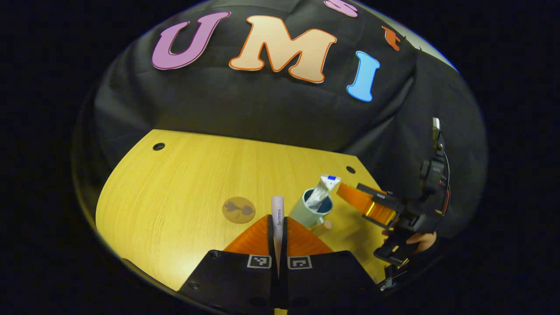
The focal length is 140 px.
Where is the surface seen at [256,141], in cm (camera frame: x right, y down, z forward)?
(-11.2, -10.0, 63.8)

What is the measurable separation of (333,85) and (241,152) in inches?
19.50

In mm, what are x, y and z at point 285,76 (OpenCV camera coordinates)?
(18, -352, 433)

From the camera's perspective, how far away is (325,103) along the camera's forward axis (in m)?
0.55

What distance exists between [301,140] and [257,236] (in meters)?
0.63

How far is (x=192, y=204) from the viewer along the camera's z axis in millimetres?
290

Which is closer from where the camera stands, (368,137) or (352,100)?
(352,100)

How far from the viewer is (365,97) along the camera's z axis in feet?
1.77

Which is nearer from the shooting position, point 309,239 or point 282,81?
point 309,239

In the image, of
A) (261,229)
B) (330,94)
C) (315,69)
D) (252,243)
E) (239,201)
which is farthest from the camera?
(330,94)

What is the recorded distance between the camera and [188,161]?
407mm

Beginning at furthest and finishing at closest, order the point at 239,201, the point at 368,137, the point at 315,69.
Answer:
the point at 368,137
the point at 315,69
the point at 239,201

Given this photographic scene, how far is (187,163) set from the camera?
1.300 feet

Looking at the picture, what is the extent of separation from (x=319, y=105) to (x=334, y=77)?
0.16 meters

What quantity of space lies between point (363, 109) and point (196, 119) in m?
0.80

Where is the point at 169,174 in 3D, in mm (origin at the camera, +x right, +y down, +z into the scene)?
(-344, 51, 331)

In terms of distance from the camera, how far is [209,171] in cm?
40.1

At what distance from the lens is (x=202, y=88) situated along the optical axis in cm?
39.5

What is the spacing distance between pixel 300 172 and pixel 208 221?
1.261 feet

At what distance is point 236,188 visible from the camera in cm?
37.8

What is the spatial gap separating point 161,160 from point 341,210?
0.66 m

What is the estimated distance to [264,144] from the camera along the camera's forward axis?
2.064 feet

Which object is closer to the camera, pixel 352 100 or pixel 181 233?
pixel 181 233
